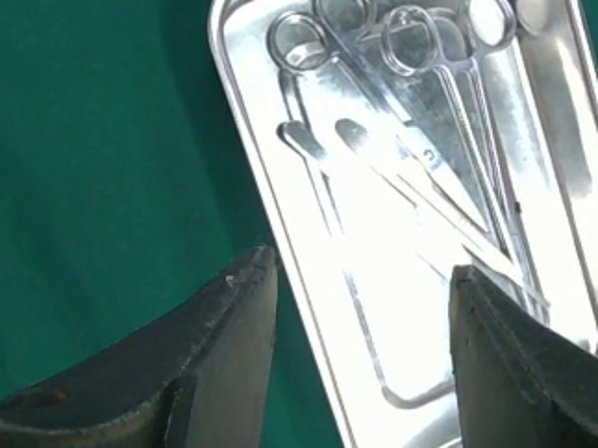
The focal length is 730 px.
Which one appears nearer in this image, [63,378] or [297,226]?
[63,378]

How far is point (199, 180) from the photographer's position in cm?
30.7

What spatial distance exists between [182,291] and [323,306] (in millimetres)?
62

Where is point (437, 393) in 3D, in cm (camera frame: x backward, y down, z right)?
(-34.2, 8.0, 6.6)

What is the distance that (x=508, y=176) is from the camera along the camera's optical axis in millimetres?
344

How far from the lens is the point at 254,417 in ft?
0.429

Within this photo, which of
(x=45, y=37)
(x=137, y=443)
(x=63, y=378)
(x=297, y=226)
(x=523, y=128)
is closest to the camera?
(x=137, y=443)

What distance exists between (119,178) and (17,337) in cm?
7.3

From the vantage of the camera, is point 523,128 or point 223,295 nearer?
point 223,295

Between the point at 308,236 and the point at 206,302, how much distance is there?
20.7 cm

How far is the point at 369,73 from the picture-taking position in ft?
1.061

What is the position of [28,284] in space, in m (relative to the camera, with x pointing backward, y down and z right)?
(-0.293, 0.023, -0.105)

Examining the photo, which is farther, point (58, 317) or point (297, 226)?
point (297, 226)

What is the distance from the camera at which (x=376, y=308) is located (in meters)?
0.332

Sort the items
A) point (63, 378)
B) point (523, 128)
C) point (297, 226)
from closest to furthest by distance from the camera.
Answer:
point (63, 378), point (297, 226), point (523, 128)

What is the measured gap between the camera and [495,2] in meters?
0.337

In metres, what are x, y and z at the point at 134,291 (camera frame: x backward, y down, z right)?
(-0.303, 0.027, -0.066)

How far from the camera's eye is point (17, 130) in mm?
288

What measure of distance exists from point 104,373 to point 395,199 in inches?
9.99

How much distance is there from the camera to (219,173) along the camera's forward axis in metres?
0.309

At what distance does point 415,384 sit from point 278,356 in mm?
68

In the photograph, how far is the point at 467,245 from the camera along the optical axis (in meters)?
0.341

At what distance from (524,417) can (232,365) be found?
0.045 meters
